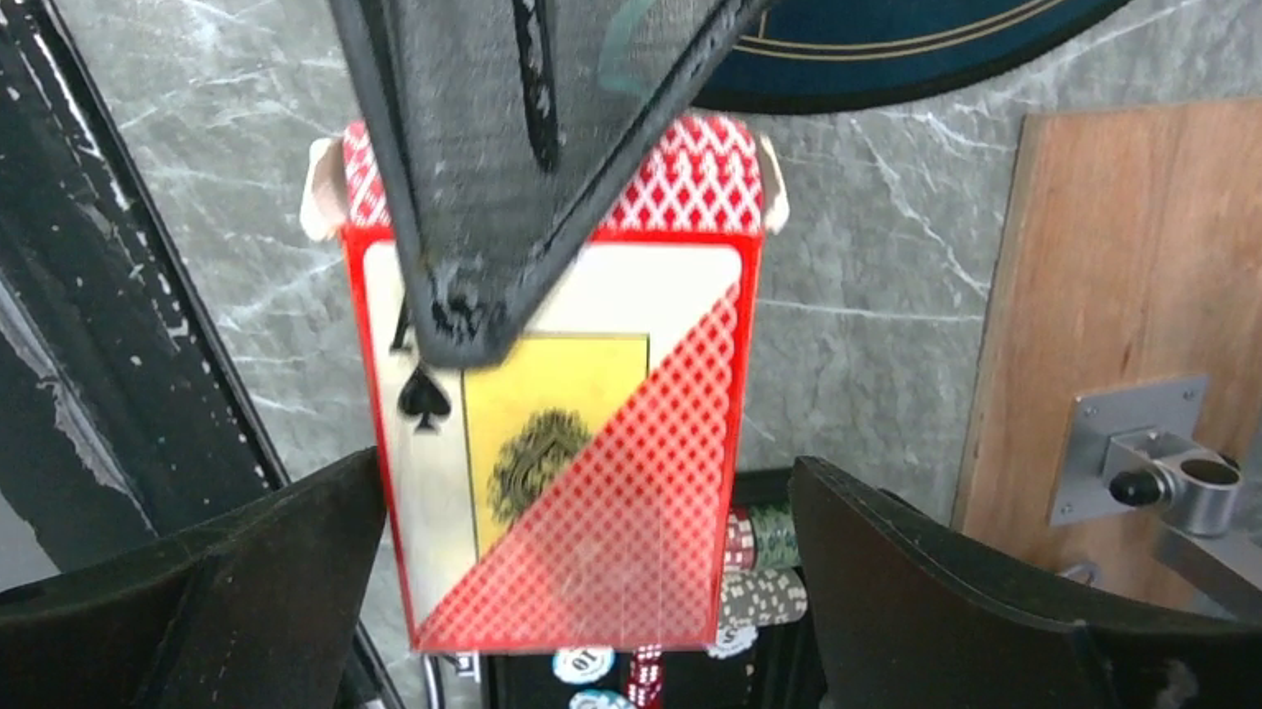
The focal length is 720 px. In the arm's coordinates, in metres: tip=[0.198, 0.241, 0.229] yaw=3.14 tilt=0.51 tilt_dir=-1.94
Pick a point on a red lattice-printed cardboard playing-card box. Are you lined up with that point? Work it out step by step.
Red lattice-printed cardboard playing-card box: at (558, 453)
Going straight down, the gripper lands at: (585, 466)
Error right in the picture ≈ -0.008 m
Error up in the picture ≈ 0.015 m
Picture right, in the arm's axes = (cos(yaw), sin(yaw)) = (cos(3.14), sin(3.14)) = (-1.000, 0.002)
Picture up, in the arm's axes = (-sin(yaw), cos(yaw)) = (-0.002, -1.000)
Move = error right · picture right + error up · picture up = -0.008 · (-1.000, 0.002) + 0.015 · (-0.002, -1.000) = (0.008, -0.015) m
New position = tip + move = (0.198, 0.241) + (0.008, -0.015) = (0.206, 0.226) m
Distance to move = √(0.008² + (-0.015)²) = 0.017 m
Lined up (within 0.02 m)? 0.017 < 0.02, so yes
